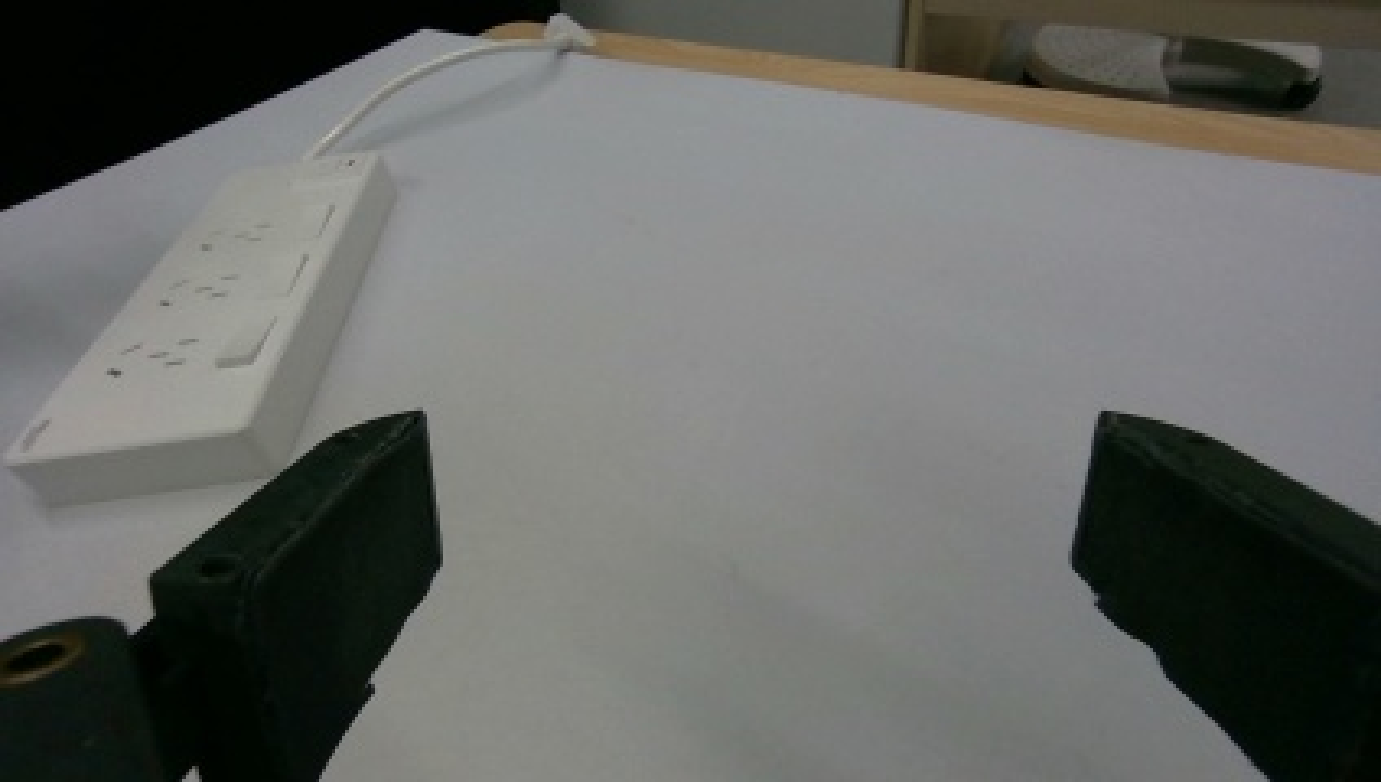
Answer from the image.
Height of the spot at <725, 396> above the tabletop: 0cm
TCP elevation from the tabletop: 10cm
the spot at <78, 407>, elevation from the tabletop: 2cm
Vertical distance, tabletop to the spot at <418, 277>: 0cm
